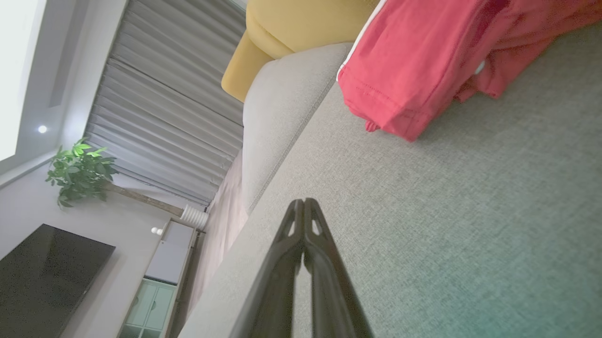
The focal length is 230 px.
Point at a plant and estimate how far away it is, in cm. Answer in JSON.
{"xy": [82, 170], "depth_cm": 272.4}
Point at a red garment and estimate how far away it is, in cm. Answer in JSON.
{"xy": [429, 39], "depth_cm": 12.5}
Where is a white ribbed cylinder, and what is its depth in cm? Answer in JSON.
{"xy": [193, 216], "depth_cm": 331.7}
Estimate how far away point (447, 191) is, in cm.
13.9
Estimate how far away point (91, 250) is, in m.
2.310
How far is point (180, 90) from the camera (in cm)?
325.5
